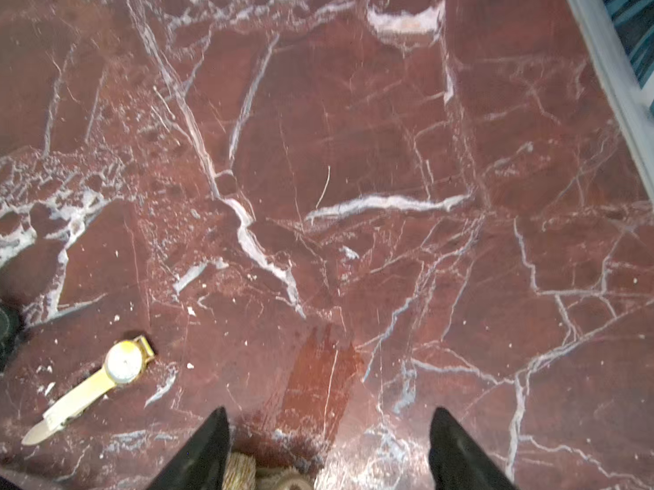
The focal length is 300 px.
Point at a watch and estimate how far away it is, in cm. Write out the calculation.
Location: (130, 355)
Endpoints: (45, 439), (147, 340)
Apparent span = √((147 − 45)² + (439 − 340)²) = 142 px
Physical span ≈ 10.8 cm
Distance from the camera = focal length × physical span ÷ apparent span = 300 × 10.8 ÷ 142 = 22.8 cm
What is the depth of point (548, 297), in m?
0.221
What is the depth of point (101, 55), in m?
0.282
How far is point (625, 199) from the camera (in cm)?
22.4
